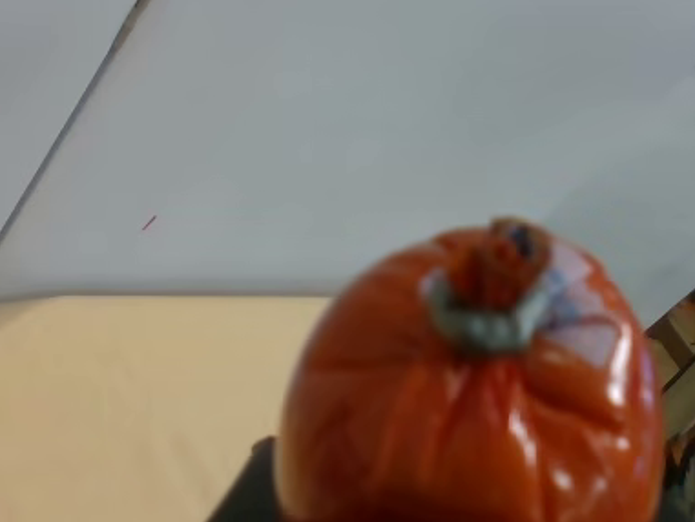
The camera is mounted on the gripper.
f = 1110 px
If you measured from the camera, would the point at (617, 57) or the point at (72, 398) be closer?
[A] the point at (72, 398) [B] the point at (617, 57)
A
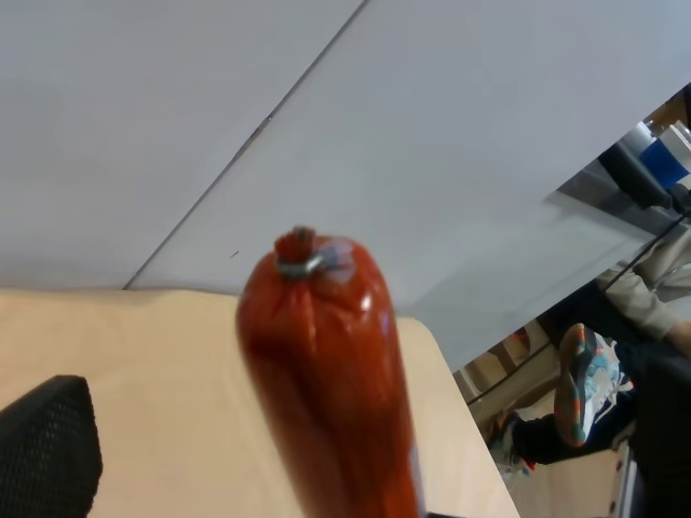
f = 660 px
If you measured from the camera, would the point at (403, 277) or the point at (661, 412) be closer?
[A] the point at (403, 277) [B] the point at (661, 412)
B
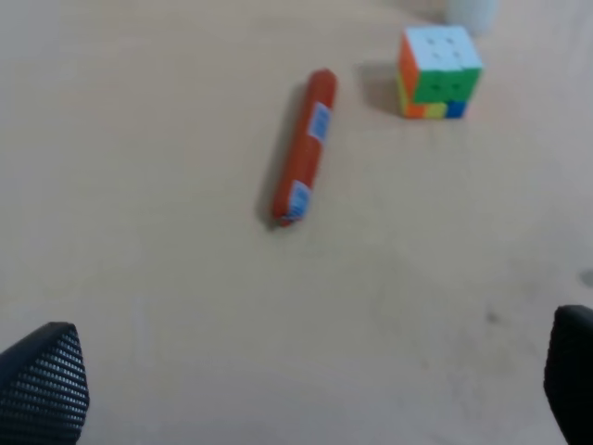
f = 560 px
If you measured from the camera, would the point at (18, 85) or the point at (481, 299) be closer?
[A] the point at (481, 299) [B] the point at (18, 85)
A
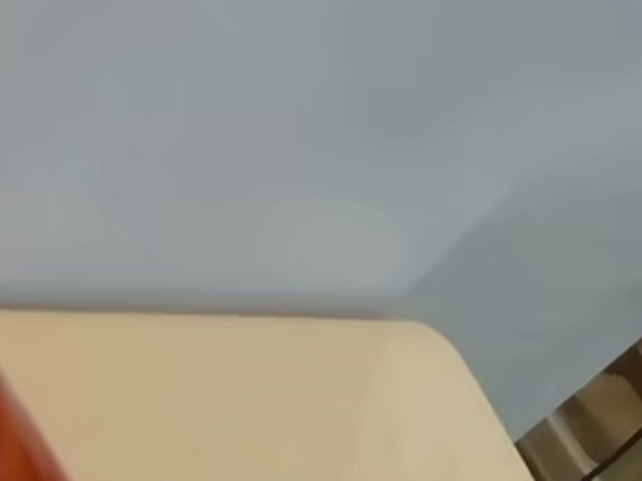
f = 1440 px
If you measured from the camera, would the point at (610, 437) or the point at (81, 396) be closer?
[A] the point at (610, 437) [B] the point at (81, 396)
B
